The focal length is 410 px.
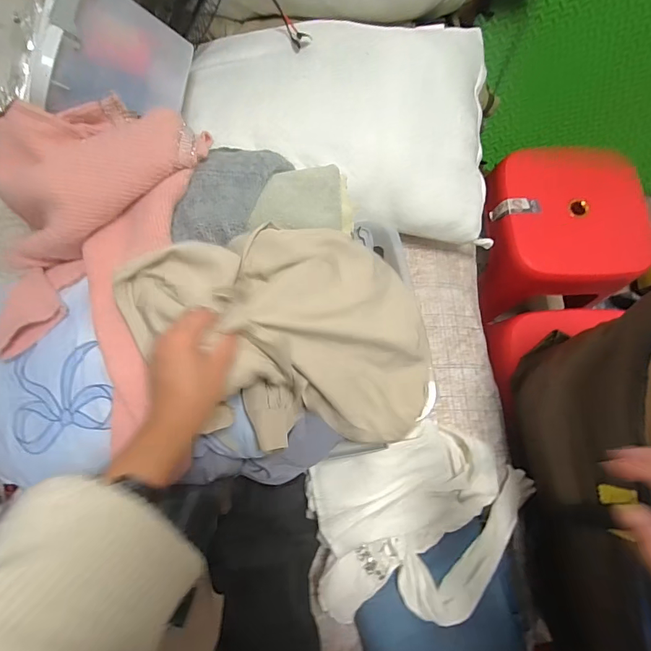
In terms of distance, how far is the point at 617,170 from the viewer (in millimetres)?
807

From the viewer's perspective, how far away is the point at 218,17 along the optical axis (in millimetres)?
771

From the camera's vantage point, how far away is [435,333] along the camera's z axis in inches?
28.69

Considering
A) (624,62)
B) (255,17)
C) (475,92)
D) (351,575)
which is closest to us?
(351,575)

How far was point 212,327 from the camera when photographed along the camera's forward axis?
38.6 centimetres

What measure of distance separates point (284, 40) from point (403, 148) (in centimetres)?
27.6

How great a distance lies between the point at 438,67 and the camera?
680 mm

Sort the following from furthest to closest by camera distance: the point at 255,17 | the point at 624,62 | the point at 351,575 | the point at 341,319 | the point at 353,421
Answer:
the point at 624,62
the point at 255,17
the point at 351,575
the point at 353,421
the point at 341,319

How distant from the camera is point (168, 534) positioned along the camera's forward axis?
0.29m

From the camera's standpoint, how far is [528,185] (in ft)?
2.76

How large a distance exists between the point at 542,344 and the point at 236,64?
2.387 feet

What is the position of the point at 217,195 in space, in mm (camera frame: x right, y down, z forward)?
(-134, -161, 507)

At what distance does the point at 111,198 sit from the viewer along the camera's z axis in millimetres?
500

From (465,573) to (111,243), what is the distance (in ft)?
2.14

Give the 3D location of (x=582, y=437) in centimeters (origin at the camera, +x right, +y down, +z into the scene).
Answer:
(32.2, 14.0, 51.0)

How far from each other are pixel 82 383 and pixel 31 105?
362 millimetres

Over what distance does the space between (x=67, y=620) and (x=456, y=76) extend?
2.729 feet

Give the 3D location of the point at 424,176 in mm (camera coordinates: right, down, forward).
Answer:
(160, -243, 662)

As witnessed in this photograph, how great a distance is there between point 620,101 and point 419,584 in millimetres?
1084

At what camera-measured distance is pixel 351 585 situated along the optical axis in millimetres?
574

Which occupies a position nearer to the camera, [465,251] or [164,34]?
[164,34]

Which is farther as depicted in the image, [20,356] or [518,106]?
[518,106]

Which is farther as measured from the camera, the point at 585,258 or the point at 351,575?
the point at 585,258
